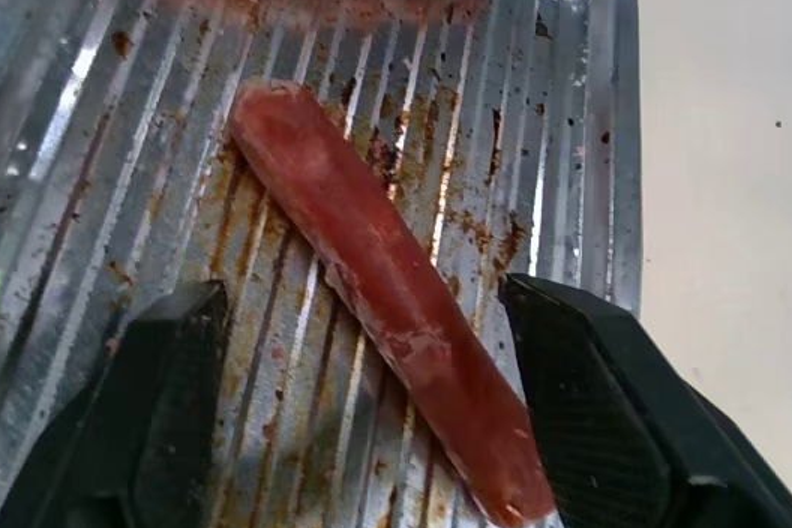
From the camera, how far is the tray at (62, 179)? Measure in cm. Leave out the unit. 9.9
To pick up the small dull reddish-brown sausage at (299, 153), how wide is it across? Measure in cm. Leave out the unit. 1.7
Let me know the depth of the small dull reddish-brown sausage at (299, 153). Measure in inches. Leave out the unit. 4.4
